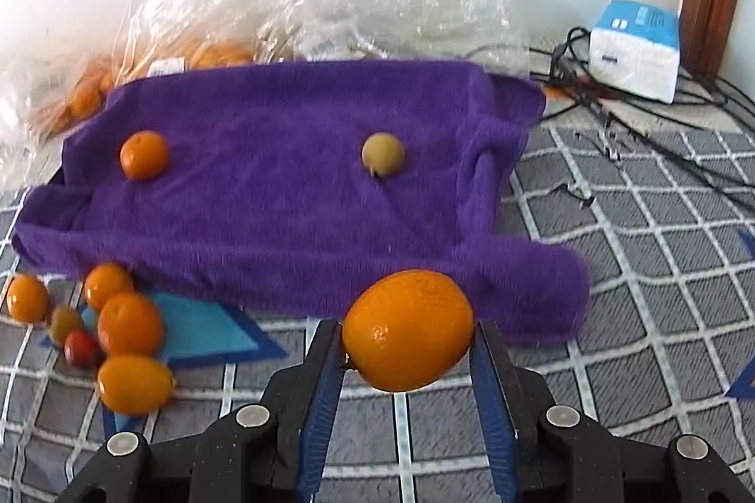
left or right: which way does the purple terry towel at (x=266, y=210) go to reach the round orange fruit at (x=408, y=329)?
right

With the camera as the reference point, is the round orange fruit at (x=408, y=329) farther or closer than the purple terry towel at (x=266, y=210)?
closer

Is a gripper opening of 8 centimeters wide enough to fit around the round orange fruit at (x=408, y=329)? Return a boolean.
True

